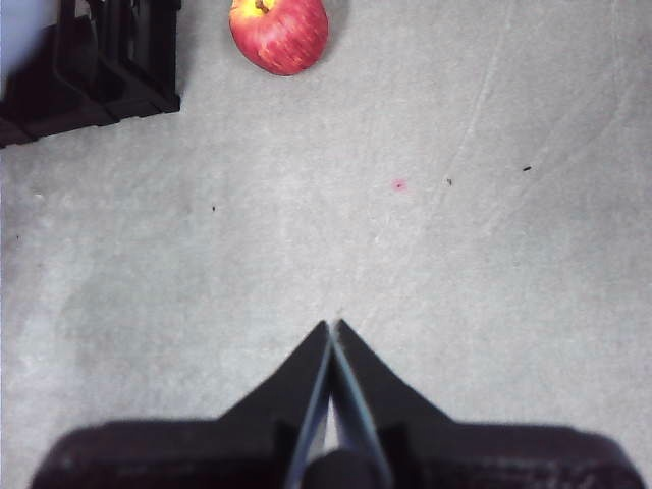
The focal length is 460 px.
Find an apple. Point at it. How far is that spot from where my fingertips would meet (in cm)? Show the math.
Where the fingertips would meet: pixel (333, 331), depth ≈ 13.4 cm
Apple: pixel (280, 34), depth ≈ 34.3 cm
Forward = object depth - fingertip depth = 34.3 - 13.4 = 20.9 cm
Right of the fingertips ≈ -4.0 cm
Down from the fingertips ≈ -18.2 cm
Straight-line distance = √(forward² + right² + down²) = √(20.9² + (-4.0)² + (-18.2)²) = 28.0 cm
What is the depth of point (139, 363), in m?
0.393
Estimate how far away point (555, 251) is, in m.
0.316
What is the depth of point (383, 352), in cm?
33.8
